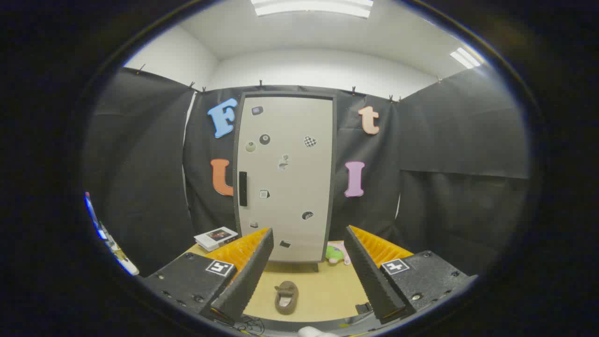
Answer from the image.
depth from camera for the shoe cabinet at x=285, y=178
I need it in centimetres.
~55.4 cm
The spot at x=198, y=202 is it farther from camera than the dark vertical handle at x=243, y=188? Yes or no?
Yes
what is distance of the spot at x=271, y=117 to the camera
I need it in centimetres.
~53.9 cm
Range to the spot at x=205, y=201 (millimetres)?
~989 mm
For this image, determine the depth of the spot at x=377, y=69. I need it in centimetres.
~113.5 cm
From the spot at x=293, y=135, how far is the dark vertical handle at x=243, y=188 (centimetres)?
~30.3 cm
